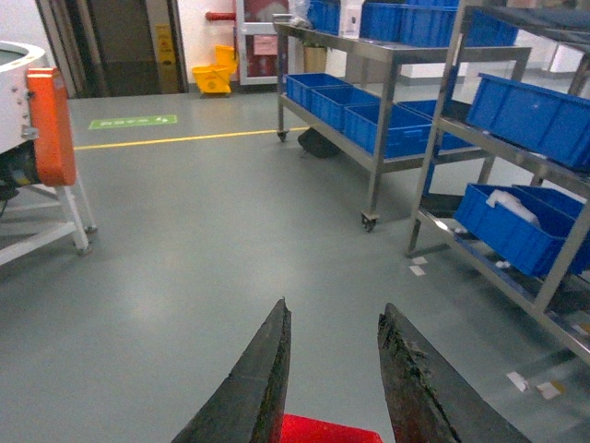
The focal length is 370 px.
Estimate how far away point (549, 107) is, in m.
1.09
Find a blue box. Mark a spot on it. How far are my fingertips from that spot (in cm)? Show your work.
Where the fingertips would meet: pixel (333, 314), depth ≈ 10.1 cm
Blue box: pixel (544, 120), depth ≈ 110.6 cm
Forward = object depth - fingertip depth = 110.6 - 10.1 = 100.5 cm
Right of the fingertips ≈ 72.7 cm
Down from the fingertips ≈ -35.7 cm
Straight-line distance = sqrt(forward^2 + right^2 + down^2) = sqrt(100.5^2 + 72.7^2 + (-35.7)^2) = 129.1 cm
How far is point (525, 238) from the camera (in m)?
1.30
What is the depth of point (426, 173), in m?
1.56
